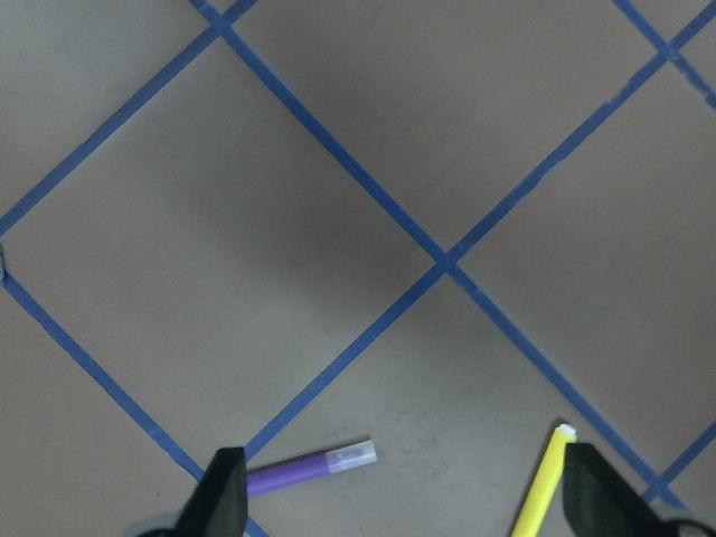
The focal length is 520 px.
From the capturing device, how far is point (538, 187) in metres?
0.39

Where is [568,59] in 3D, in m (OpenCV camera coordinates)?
(0.158, -0.160, 0.394)

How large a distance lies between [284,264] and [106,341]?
140 millimetres

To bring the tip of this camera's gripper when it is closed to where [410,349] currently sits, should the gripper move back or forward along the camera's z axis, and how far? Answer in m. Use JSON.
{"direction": "forward", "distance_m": 0.228}

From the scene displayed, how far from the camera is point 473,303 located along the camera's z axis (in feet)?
1.28

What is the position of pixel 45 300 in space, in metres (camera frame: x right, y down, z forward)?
(-0.228, 0.022, 0.374)

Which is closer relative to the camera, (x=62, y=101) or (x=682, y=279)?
(x=62, y=101)

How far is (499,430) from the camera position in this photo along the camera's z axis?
39.2 centimetres

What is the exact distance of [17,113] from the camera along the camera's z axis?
1.222 ft

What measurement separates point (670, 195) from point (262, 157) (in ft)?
1.02

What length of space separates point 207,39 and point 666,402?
441 mm

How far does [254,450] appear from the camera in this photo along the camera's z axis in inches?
15.02

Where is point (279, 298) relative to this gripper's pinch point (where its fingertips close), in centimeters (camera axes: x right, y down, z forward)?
(-7.3, -3.7, 22.3)

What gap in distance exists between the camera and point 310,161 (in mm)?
384

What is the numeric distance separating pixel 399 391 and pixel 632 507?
281 millimetres

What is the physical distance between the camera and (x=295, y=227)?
15.09 inches

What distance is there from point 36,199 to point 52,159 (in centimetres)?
3.1

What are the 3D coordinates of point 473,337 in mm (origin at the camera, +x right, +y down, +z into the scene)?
(85, 50, 391)

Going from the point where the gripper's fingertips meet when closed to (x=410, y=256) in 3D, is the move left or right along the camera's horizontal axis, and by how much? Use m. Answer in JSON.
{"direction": "right", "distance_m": 0.024}

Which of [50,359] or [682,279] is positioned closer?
[50,359]

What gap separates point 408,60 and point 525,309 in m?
0.21

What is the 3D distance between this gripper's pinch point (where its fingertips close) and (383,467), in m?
0.24

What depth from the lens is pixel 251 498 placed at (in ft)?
1.25

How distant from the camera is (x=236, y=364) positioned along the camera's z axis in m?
0.38
